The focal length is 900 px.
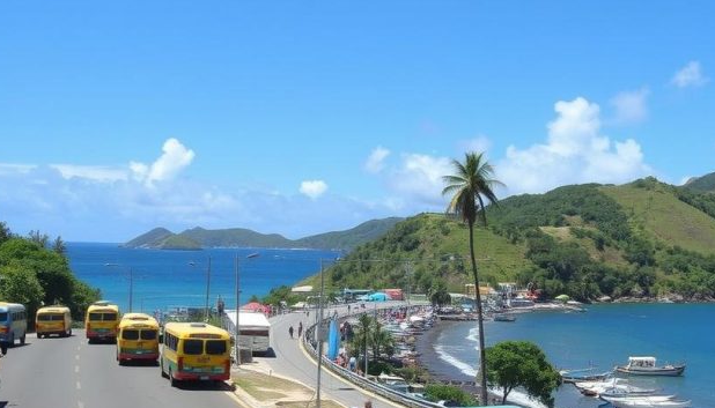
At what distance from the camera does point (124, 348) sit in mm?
40788

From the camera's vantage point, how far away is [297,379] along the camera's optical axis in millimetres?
46828

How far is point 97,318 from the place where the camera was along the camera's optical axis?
53633mm

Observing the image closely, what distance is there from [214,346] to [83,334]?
36.0m

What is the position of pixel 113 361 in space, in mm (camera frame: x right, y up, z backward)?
(-11702, -7558, -42740)

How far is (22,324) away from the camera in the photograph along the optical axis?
5258 cm

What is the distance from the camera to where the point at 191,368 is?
107 ft

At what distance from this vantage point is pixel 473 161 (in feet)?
167

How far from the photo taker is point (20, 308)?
52.9 meters

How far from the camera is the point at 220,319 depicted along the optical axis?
7629 centimetres

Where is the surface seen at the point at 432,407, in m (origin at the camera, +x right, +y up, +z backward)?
(2.72, -7.43, -32.80)

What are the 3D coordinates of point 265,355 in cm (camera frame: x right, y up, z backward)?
(-622, -1026, -6059)

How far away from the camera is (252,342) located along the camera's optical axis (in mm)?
59478
